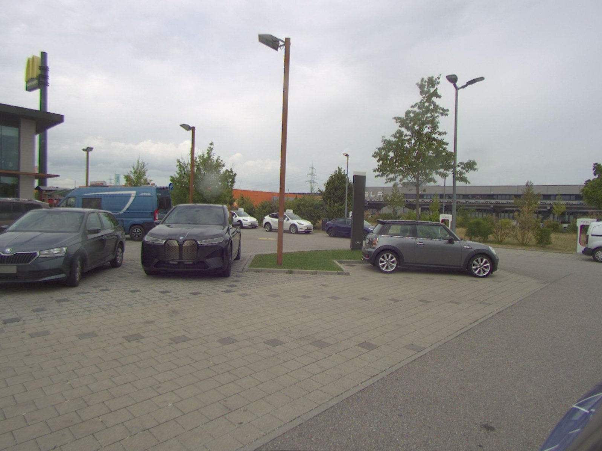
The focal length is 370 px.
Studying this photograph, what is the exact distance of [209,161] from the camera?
824 inches

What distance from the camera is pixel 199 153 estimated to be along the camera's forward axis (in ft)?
70.7

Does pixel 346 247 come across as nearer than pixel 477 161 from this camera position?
No

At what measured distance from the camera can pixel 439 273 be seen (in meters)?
10.2

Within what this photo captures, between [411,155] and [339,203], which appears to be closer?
[411,155]

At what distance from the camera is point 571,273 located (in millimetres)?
11204

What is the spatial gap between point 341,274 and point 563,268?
7.76 metres

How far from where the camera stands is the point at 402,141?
12909mm

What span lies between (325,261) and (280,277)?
2.72 m

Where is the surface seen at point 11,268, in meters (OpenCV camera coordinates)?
(-4.72, 0.67, 5.88)

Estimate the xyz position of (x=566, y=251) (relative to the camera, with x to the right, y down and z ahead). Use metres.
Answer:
(13.77, 1.28, 20.05)

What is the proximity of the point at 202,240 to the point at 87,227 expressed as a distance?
2328 millimetres

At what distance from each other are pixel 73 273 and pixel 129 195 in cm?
1118

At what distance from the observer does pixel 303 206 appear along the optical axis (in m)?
34.7

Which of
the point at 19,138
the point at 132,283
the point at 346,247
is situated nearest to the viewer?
the point at 132,283

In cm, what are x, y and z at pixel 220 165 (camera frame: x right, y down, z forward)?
(-473, -338, 2159)

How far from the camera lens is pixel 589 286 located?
8856 mm

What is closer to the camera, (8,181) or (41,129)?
(8,181)

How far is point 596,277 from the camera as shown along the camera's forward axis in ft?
34.3

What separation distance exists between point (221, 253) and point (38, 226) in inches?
165

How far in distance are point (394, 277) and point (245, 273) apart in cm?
365

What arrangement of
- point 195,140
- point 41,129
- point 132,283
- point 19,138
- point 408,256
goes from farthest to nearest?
point 41,129, point 19,138, point 195,140, point 408,256, point 132,283

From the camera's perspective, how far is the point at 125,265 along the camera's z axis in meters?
9.54
